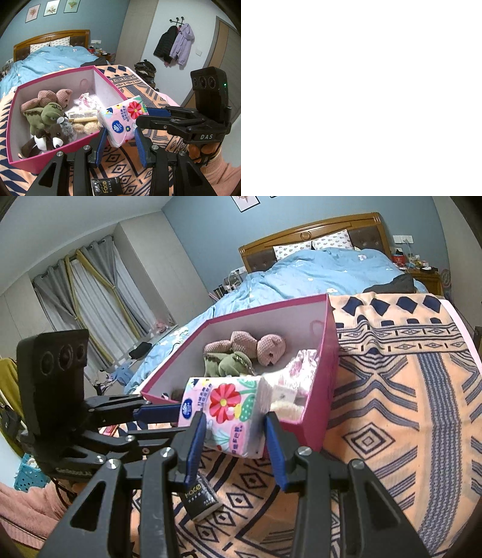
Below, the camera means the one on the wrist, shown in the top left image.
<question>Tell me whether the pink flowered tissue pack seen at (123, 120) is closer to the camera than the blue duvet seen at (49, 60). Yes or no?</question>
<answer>yes</answer>
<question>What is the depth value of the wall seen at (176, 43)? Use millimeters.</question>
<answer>932</answer>
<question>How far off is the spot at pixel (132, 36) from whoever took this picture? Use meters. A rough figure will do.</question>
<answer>1.64</answer>
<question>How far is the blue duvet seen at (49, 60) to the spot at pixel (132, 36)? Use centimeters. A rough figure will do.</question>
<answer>171</answer>
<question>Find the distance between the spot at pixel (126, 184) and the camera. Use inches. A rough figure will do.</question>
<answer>6</answer>
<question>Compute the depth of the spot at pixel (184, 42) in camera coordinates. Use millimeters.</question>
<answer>841</answer>
